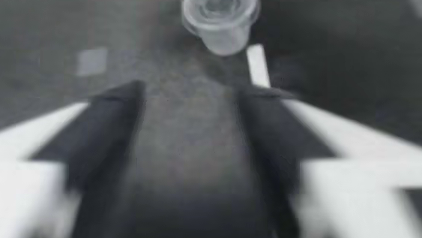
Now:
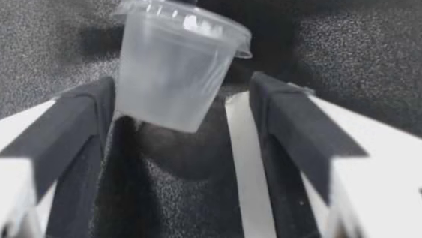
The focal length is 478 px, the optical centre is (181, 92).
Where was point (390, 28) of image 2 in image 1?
[338, 15]
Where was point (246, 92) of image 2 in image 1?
[259, 45]
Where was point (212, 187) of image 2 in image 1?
[239, 89]
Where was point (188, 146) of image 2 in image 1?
[226, 71]
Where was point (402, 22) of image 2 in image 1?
[346, 12]
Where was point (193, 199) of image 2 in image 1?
[228, 95]
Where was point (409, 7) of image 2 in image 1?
[350, 5]
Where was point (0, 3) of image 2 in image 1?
[115, 4]
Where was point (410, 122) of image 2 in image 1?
[346, 58]
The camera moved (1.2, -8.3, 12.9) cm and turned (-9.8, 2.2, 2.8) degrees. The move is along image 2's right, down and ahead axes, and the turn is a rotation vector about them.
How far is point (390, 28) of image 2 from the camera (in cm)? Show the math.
Same point in image 1: (338, 15)
Lens distortion: small
Corrected for the turn = (338, 15) rotated by (9.8, -2.2, -2.8) degrees = (318, -78)
Shift in y = -78 - 28 = -106 px
Pixels from centre = -78 - 92 = -170 px
Depth = (focal length × move down - pixels from centre × move ahead) / shift = (478 × (-8.3) - (-170) × 12.9) / (-106) = (-3967.4 - (-2193)) / (-106) = -1774.4 / (-106) = 16.7 cm
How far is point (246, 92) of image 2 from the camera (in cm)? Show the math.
Same point in image 1: (259, 45)
Lens distortion: small
Corrected for the turn = (259, 45) rotated by (9.8, -2.2, -2.8) degrees = (238, -43)
Shift in y = -43 - 92 = -135 px
Pixels from centre = -43 - 92 = -135 px
Depth = (focal length × move down - pixels from centre × move ahead) / shift = (478 × (-8.3) - (-135) × 12.9) / (-135) = (-3967.4 - (-1741.5)) / (-135) = -2225.9 / (-135) = 16.5 cm
